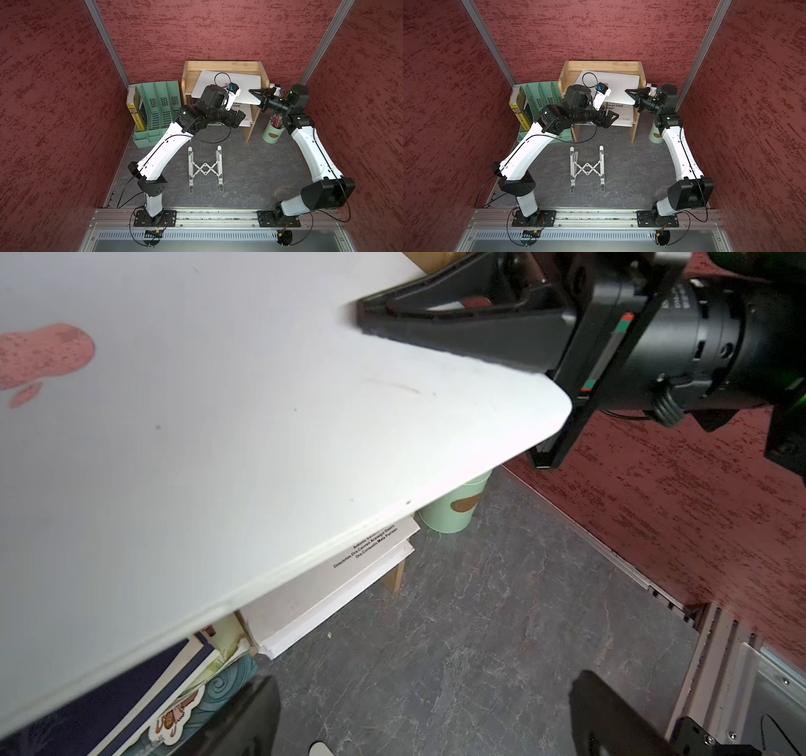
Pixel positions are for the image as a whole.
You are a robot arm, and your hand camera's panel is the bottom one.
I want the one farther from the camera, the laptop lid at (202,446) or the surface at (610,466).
The surface at (610,466), by depth.
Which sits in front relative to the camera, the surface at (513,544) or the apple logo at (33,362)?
The apple logo at (33,362) is nearer the lens.
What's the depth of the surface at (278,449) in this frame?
The surface at (278,449) sits about 0.118m away.
